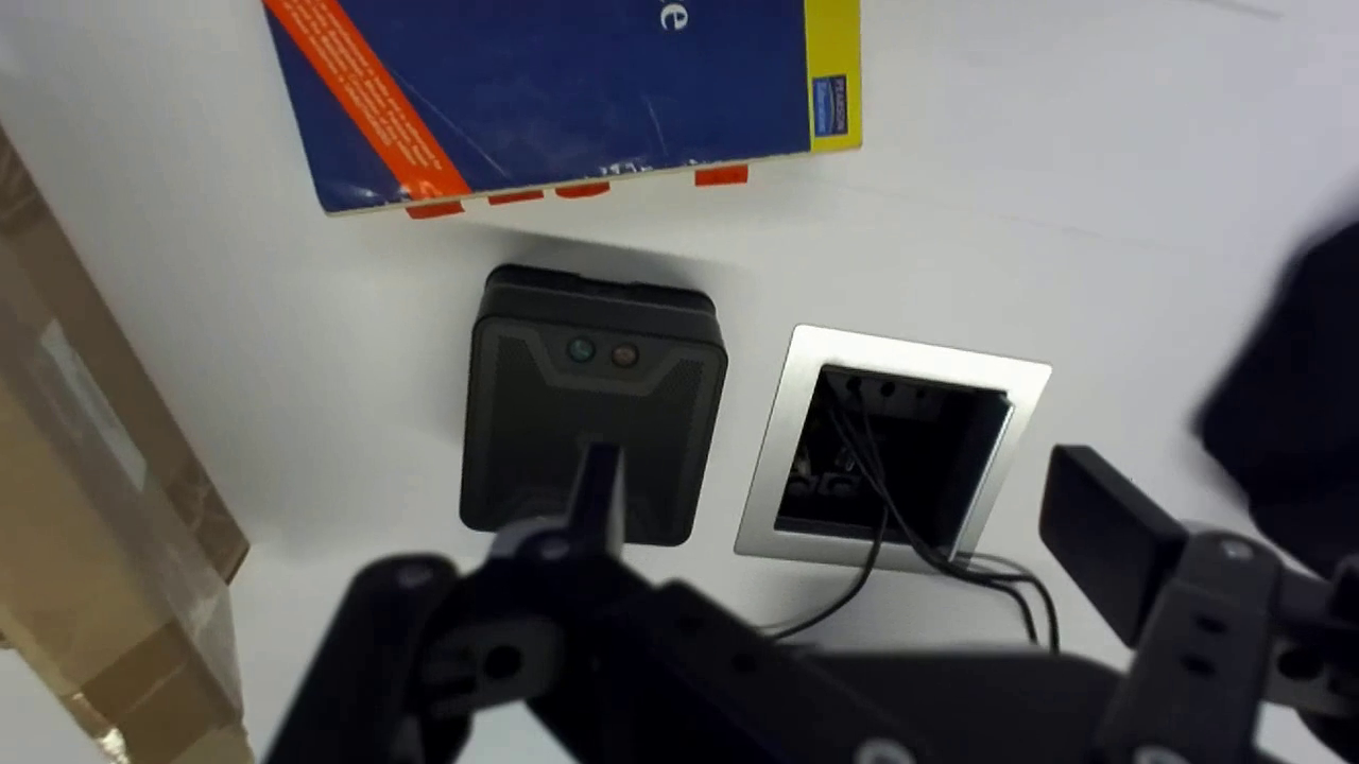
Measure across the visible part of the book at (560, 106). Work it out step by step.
Real span: about 23.7 cm
Endpoints: (293, 106), (859, 106)
Apparent span = 859 - 293 = 566 px
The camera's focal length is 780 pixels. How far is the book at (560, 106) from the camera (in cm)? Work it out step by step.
Distance = focal length * real span / apparent span = 780 * 23.7 / 566 = 32.7 cm
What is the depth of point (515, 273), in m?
0.394
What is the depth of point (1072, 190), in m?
0.423
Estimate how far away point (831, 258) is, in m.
0.424
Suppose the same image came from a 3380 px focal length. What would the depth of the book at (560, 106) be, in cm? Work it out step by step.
Distance = focal length * real span / apparent span = 3380 * 23.7 / 566 = 141.5 cm
